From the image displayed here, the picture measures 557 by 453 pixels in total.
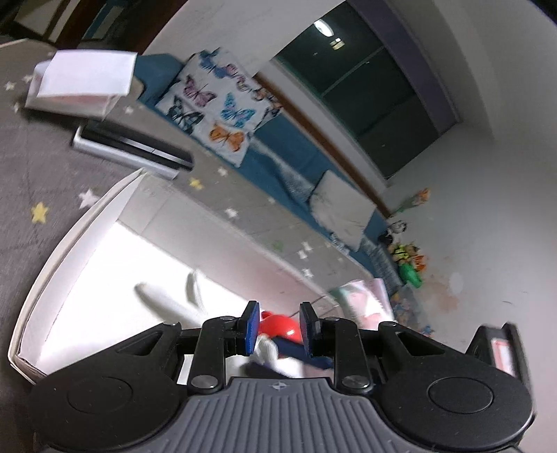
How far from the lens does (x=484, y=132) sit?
6.987 feet

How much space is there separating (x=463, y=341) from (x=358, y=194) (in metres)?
1.530

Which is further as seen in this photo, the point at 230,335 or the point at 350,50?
the point at 350,50

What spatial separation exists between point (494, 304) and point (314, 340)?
225.7 centimetres

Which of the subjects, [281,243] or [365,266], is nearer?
[281,243]

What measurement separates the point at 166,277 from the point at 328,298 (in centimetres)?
19.6

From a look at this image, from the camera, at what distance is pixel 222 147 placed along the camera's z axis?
135.8 cm

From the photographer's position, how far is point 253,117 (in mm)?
1435

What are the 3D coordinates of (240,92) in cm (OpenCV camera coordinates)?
(-24.2, -90.7, 133.7)

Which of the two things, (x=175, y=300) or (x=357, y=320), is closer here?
(x=175, y=300)

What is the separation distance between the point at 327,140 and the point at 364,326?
217.6 centimetres

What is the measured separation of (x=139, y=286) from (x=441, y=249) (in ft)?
8.306

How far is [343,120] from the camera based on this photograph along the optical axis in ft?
8.233

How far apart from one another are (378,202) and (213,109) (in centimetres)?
215.8

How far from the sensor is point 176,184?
341 mm

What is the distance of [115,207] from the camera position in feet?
0.620

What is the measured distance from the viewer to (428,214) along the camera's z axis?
2387 millimetres

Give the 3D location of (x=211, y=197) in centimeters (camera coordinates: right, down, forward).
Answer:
(-10.8, -7.5, 39.1)

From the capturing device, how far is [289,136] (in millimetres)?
1782

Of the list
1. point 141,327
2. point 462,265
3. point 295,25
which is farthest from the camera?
point 462,265

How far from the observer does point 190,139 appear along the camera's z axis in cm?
46.0

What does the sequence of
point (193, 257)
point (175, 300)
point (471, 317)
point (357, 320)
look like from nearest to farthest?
1. point (175, 300)
2. point (193, 257)
3. point (357, 320)
4. point (471, 317)

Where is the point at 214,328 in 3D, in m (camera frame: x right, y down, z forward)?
(-0.026, 0.033, 0.096)
